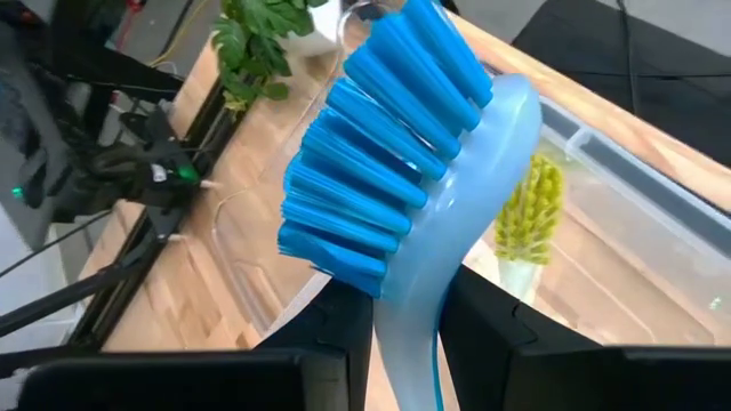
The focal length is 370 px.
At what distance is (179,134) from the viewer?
606mm

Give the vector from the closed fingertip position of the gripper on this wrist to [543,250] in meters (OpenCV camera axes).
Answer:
(0.078, 0.005, 0.082)

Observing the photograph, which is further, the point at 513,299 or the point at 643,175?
the point at 643,175

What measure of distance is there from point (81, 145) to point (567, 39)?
748 millimetres

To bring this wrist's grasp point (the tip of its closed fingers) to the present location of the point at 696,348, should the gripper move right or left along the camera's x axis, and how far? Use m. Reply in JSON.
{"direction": "right", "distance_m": 0.021}

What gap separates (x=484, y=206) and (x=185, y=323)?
0.57 meters

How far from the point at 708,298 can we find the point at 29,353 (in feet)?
2.81

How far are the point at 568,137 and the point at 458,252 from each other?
9.53 inches

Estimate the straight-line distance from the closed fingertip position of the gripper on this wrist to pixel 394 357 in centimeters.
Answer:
2.7

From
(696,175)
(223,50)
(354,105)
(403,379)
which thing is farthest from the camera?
(223,50)

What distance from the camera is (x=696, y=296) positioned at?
0.754 ft

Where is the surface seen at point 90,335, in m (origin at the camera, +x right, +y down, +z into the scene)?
(-0.506, 0.233, 0.656)

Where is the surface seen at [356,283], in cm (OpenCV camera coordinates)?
(-0.4, 1.7, 8.2)

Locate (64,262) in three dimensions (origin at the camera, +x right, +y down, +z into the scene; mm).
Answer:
(-2340, 429, 2774)

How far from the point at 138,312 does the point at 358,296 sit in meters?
0.68

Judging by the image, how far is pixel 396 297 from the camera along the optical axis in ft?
0.27

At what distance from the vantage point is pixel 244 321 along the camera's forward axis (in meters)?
0.46

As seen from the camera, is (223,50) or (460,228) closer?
(460,228)

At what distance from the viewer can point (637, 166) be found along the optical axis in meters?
0.24

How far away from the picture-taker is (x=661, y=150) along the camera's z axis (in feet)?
0.80

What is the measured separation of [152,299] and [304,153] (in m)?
0.64

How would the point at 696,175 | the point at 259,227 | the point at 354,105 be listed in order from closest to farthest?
the point at 354,105, the point at 696,175, the point at 259,227

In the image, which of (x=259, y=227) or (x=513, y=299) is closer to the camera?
(x=513, y=299)

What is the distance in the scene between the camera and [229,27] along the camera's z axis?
39.5 centimetres

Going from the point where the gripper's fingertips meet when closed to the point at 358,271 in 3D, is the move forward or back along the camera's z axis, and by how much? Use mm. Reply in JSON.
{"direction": "back", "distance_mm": 29}

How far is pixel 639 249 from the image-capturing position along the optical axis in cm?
24.9

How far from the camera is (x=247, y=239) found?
1.579ft
